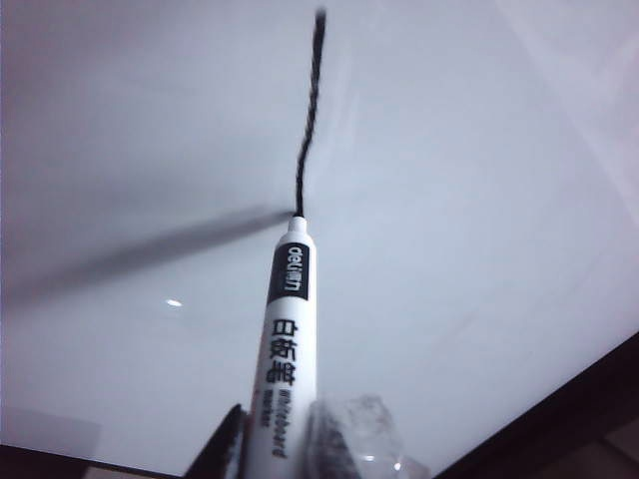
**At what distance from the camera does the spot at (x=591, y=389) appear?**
About 25.3 cm from the camera.

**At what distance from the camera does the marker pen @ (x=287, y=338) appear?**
About 10.5 cm from the camera.

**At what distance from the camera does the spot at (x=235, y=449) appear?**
About 8.0 cm from the camera.

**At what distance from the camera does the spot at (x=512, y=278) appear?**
About 20.5 cm from the camera.

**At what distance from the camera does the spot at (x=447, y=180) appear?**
About 16.8 cm from the camera.

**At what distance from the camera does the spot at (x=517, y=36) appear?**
About 12.9 cm from the camera.

